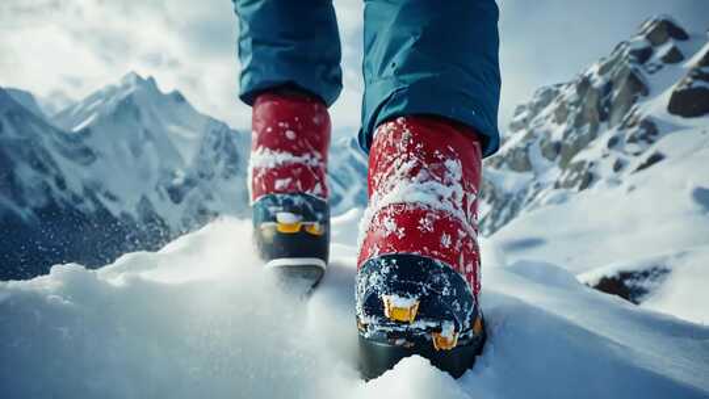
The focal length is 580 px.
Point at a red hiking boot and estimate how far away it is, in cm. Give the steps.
Location: (422, 248)
Endpoints: (416, 353), (424, 117)
Size in the image = sqrt((424 - 416)^2 + (353 - 117)^2) = 236 px
Physical size: about 22.1 cm
Depth = focal length * physical size / size in the image = 580 * 22.1 / 236 = 54.3 cm
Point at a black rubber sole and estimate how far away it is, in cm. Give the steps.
Location: (395, 353)
Endpoints: (360, 357), (481, 352)
Size in the image = sqrt((481 - 360)^2 + (357 - 352)^2) = 121 px
Physical size: about 10.9 cm
Depth = focal length * physical size / size in the image = 580 * 10.9 / 121 = 52.2 cm
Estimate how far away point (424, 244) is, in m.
0.537
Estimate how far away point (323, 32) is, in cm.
74.0
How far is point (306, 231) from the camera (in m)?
0.673
